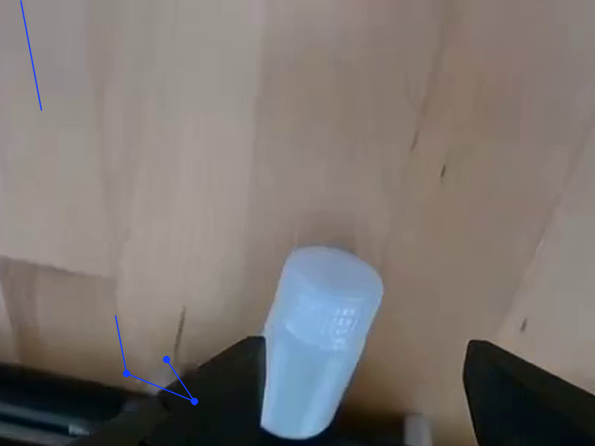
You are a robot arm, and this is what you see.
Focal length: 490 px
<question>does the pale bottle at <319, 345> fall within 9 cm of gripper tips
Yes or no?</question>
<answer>yes</answer>
